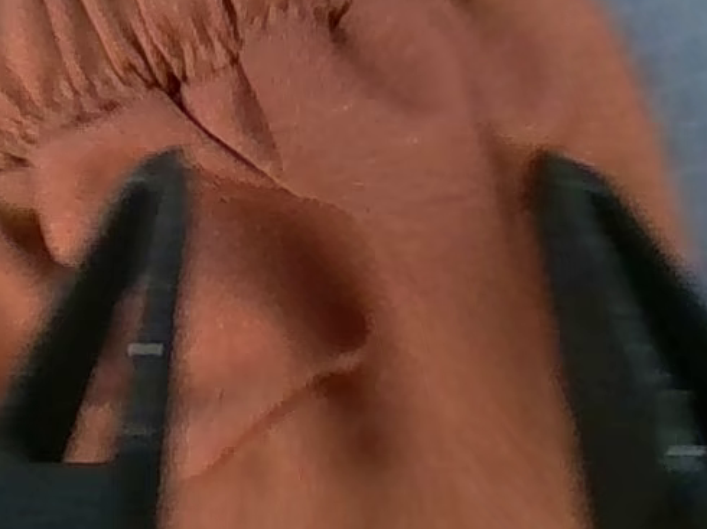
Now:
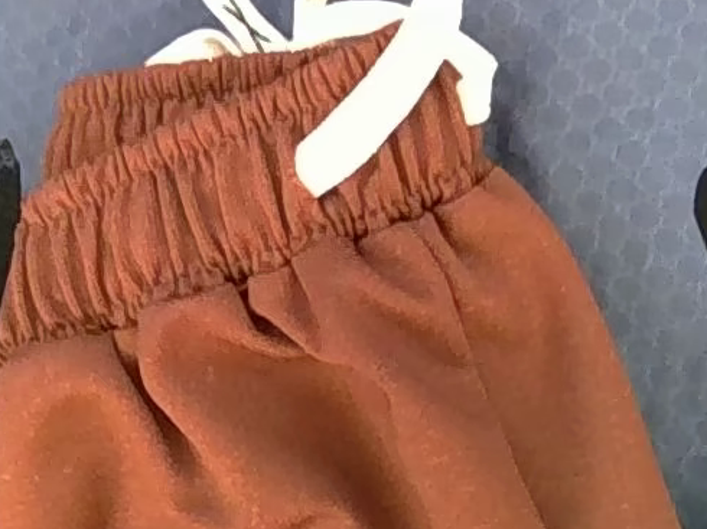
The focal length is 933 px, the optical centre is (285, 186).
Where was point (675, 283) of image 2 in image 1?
out of view
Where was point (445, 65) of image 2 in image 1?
out of view
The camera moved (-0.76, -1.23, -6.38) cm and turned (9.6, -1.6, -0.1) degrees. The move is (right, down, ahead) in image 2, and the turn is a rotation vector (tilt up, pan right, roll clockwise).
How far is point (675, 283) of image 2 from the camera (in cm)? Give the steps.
In image 1: out of view, so can't triangulate
Depth by eye ~ 22.4 cm
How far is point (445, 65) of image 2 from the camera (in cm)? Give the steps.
In image 1: out of view, so can't triangulate
Depth by eye ~ 20.0 cm
